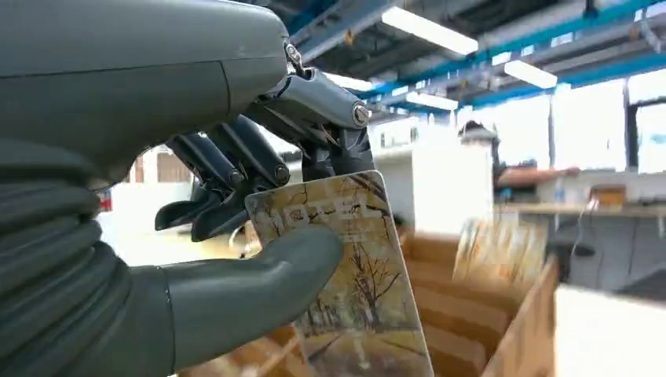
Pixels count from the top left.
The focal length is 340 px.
Between the spot at pixel 463,201 and the spot at pixel 554,237, the one that lies farther from the camera is the spot at pixel 554,237.
From the spot at pixel 463,201 to the spot at pixel 554,237 it is 1.98 m.
